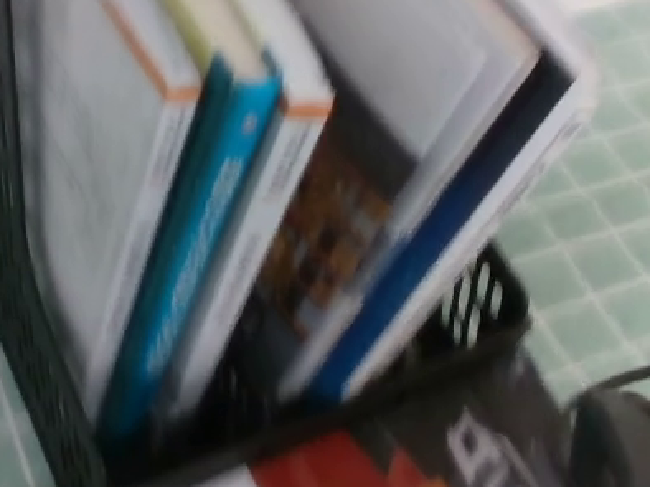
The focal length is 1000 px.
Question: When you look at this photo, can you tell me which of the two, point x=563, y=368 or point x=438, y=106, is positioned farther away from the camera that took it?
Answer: point x=563, y=368

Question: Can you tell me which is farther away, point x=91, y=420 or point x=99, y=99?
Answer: point x=91, y=420

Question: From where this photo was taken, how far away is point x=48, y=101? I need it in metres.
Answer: 0.447 m

